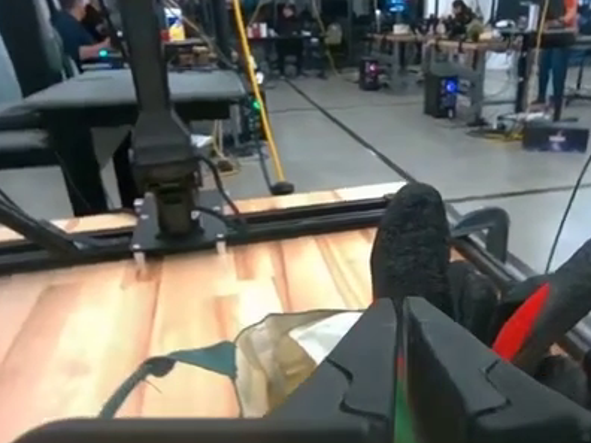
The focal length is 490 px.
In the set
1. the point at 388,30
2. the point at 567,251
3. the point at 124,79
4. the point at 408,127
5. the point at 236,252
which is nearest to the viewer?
the point at 236,252

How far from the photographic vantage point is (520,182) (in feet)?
10.727

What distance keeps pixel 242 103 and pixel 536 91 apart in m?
4.270

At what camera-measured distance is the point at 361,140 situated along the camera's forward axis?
4.421 meters

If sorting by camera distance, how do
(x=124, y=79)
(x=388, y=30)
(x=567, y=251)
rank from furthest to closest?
(x=388, y=30), (x=567, y=251), (x=124, y=79)

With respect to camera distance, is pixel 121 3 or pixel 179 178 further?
pixel 179 178

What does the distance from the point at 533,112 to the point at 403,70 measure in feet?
8.040

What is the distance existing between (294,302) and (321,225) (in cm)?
18.9

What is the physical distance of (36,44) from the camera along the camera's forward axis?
4.954m

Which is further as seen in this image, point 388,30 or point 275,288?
point 388,30

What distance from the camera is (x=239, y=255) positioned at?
0.672 meters

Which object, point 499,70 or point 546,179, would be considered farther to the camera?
point 499,70

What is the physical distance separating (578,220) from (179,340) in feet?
9.183

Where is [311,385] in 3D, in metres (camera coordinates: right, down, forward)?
(0.002, 0.022, 0.065)

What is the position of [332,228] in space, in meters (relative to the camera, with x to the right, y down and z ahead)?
(0.057, 0.011, 0.724)

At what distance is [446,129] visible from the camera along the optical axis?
474.9 centimetres

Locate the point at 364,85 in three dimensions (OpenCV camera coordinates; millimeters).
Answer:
(967, -1858, 6594)

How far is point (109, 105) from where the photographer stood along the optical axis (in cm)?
107.2

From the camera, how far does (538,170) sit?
3.475 meters

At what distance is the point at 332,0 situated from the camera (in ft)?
20.433

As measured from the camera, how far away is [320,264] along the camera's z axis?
0.633m

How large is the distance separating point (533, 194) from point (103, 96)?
2.788 meters

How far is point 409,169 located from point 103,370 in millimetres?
3431
